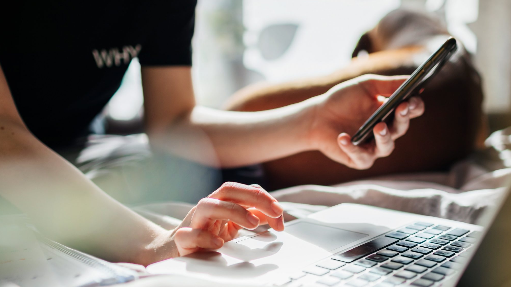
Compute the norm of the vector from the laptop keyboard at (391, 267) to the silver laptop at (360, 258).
about 0.03m
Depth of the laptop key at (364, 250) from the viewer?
about 0.46m
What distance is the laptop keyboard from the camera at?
about 0.42m
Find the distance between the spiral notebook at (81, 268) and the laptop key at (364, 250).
about 0.25m
